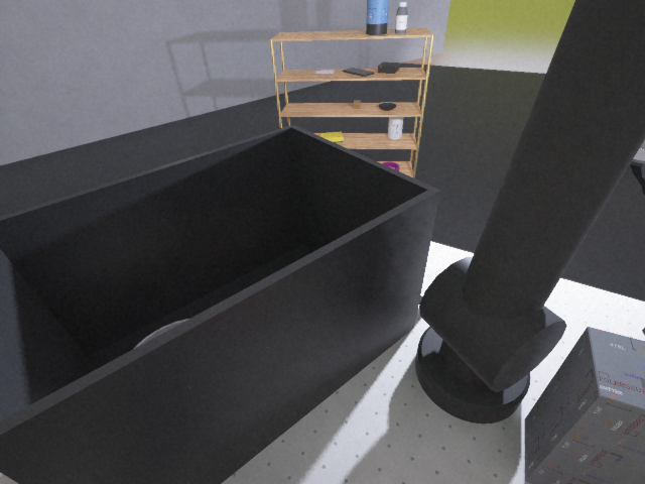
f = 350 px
deeper object, point (301, 410) vs point (554, 412) ... point (301, 410)
deeper object, point (216, 289) vs point (499, 174) ... point (499, 174)
deeper object, point (408, 288) vs point (178, 339) ... point (408, 288)
